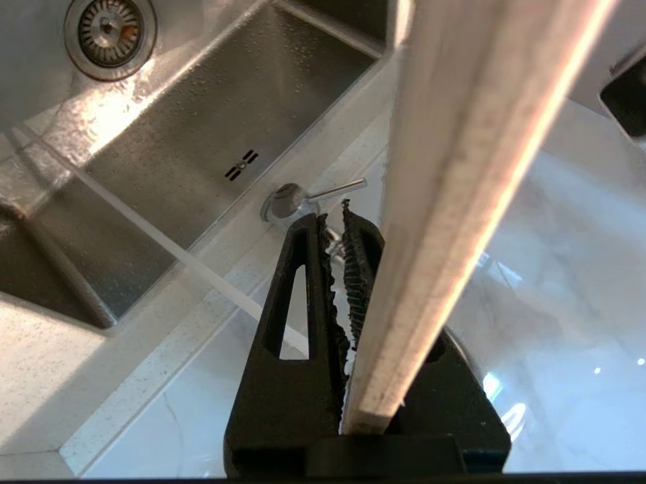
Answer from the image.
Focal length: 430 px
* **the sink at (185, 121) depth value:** 0.57 m
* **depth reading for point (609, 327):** 0.55 m
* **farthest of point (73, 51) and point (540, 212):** Point (540, 212)
